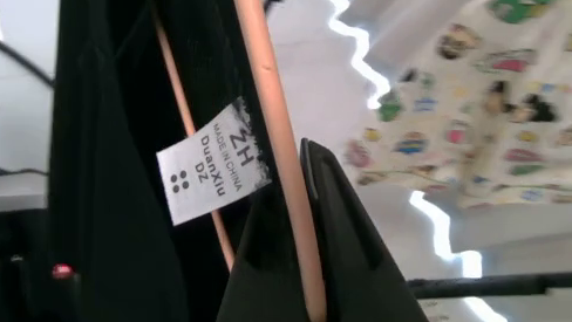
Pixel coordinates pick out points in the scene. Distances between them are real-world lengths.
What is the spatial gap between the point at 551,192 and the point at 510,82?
11.97 inches

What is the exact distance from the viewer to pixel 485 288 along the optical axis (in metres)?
0.61

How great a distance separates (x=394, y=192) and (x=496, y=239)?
35.6cm

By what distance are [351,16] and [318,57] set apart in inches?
10.13

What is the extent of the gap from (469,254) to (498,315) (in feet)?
0.85

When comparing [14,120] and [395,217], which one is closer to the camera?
[14,120]

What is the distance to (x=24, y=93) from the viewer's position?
1015 mm

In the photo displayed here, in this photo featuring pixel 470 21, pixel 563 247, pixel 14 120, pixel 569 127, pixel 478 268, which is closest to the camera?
pixel 470 21

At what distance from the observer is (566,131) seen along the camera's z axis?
492 millimetres

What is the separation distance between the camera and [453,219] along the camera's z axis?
4.691 ft

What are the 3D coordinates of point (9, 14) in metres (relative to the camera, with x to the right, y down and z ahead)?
(-0.816, -0.433, 1.060)

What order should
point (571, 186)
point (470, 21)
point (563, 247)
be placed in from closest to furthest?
point (470, 21)
point (571, 186)
point (563, 247)

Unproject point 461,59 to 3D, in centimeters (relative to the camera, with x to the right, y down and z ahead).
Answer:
(19.3, -11.3, 43.0)

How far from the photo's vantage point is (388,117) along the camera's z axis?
1.698ft

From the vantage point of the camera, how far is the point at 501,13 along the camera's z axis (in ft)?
1.23

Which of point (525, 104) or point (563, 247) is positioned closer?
point (525, 104)

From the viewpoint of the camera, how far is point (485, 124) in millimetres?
524

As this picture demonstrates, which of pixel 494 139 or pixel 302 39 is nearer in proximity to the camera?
pixel 494 139

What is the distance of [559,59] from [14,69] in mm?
1231

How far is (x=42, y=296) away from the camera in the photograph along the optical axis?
28.07 inches

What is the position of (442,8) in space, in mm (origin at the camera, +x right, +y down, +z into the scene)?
(512, -502, 1272)

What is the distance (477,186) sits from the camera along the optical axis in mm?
623

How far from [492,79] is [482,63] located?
0.119 ft
